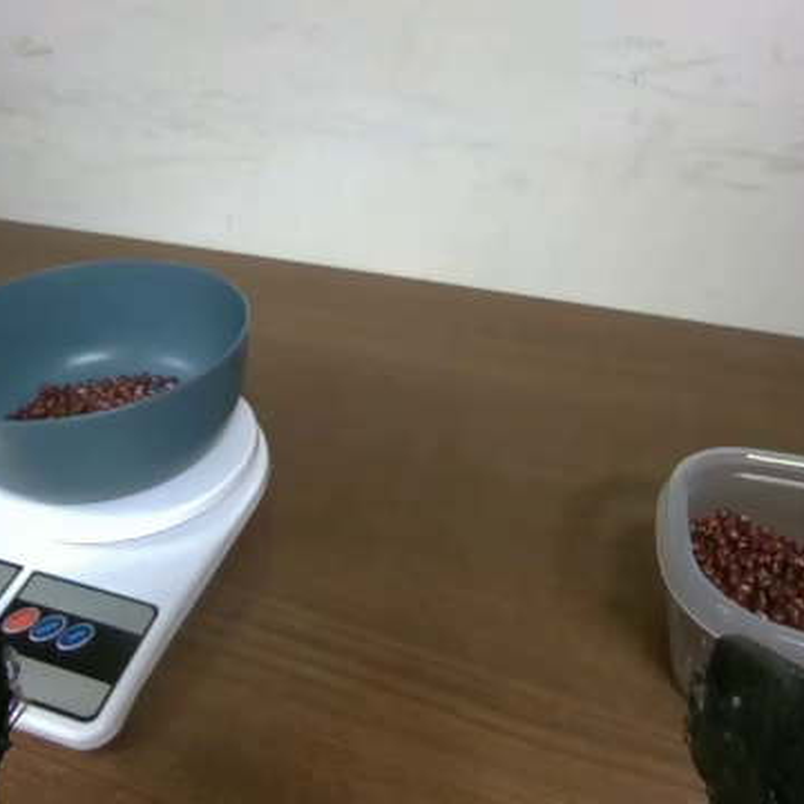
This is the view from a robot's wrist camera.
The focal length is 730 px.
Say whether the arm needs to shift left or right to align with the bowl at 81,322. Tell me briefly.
I'd say left.
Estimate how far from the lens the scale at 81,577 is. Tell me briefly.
33.6 centimeters, roughly.
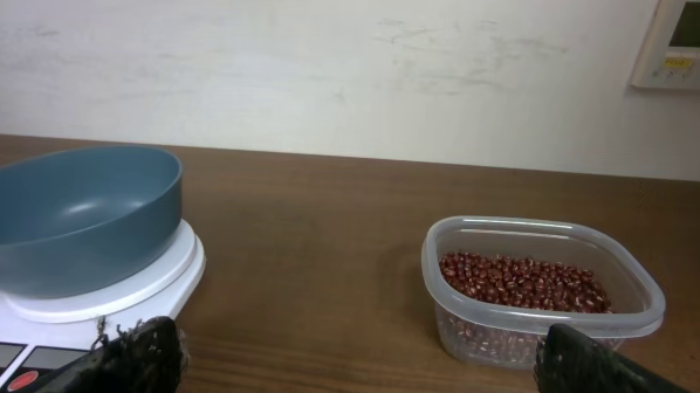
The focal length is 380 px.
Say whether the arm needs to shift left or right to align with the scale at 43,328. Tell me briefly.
I'd say left.
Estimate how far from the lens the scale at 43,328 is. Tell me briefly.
27.6 centimeters, roughly.
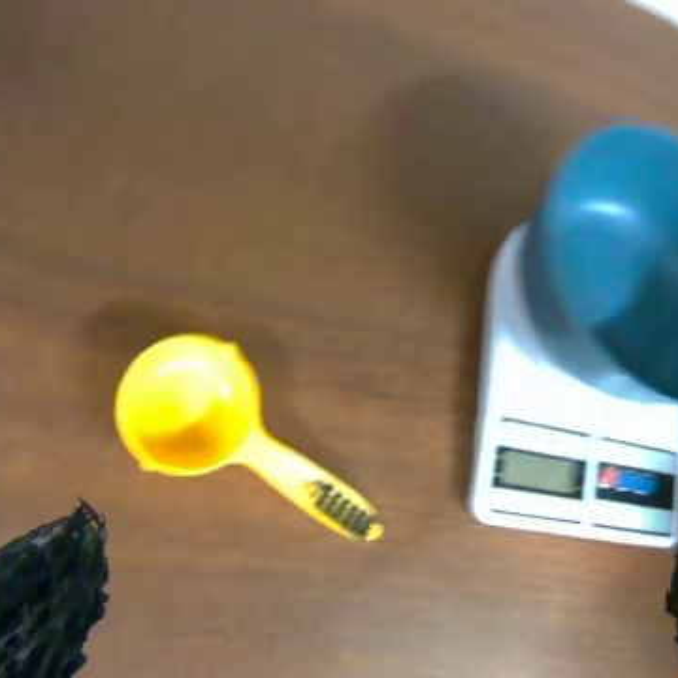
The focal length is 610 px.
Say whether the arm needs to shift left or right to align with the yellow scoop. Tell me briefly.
I'd say left.
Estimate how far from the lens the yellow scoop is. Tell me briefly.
30.9 centimeters, roughly.
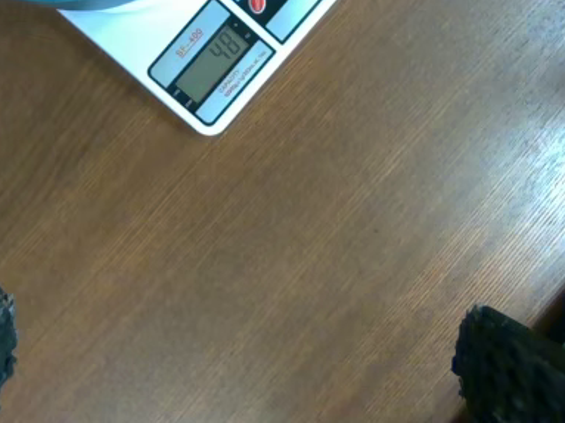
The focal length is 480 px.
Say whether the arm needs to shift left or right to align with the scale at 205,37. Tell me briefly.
I'd say left.
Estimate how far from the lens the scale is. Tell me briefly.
31.4 centimeters, roughly.
